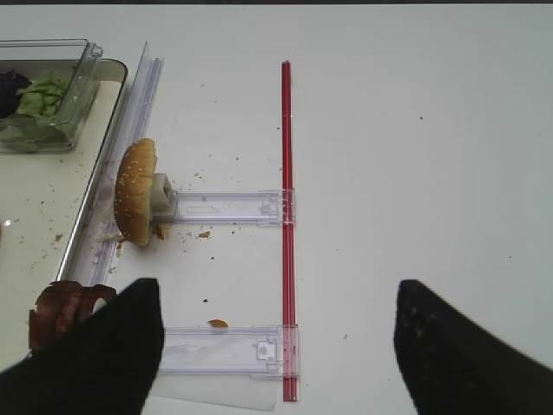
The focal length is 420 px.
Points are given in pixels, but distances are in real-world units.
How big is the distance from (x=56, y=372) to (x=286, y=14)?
24.30 inches

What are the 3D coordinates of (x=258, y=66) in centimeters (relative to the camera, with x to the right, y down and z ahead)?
(-2.3, -18.1, 53.8)

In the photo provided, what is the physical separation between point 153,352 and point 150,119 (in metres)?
0.411

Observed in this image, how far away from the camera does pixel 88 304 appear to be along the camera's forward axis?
297 mm

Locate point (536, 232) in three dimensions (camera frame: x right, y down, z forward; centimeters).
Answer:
(24.0, 2.3, 39.5)

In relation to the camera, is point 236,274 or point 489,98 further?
point 489,98

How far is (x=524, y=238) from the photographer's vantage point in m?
0.392

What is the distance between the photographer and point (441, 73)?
528mm

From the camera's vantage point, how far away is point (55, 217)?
40.4 centimetres

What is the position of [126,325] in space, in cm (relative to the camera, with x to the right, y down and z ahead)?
(-3.3, 2.6, 9.5)

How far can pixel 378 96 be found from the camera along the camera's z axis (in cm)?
50.4

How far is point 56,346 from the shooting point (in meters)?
0.083

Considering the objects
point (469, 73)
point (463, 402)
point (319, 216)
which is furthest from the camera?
point (469, 73)

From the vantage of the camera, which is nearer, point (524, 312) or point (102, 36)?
point (524, 312)

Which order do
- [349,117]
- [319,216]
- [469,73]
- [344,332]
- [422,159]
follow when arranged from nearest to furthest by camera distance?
[344,332]
[319,216]
[422,159]
[349,117]
[469,73]

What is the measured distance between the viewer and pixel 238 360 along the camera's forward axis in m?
0.330

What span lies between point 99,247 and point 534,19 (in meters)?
0.640

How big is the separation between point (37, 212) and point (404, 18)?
52.7 cm

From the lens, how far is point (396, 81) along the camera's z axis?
0.520 m

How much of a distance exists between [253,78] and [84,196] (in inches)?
9.72

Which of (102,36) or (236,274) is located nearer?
(236,274)

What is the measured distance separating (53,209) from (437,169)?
38.3 cm

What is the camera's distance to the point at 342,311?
353 mm
